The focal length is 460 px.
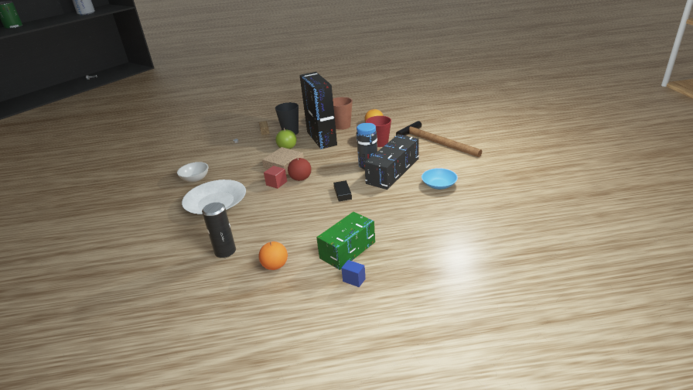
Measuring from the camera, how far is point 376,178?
1321 millimetres

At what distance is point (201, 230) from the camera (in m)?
1.222

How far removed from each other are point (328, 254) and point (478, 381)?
41.9 cm

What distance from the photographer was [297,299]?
980 millimetres

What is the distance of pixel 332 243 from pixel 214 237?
0.926 feet

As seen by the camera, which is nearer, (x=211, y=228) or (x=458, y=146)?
(x=211, y=228)

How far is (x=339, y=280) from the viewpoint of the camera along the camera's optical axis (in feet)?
3.348

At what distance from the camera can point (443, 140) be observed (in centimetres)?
150.8

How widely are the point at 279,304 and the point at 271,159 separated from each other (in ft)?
1.992

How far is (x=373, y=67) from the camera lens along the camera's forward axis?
2278mm

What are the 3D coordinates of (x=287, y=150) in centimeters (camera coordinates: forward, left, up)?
(151.0, 19.5, 14.6)

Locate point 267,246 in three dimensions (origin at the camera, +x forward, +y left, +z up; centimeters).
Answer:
(104.5, 17.9, -11.7)

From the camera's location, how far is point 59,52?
2.390 metres

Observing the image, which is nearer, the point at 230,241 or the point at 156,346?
the point at 156,346

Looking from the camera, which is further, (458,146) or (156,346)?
(458,146)

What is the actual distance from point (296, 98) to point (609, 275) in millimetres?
1412

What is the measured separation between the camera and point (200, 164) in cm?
148.1
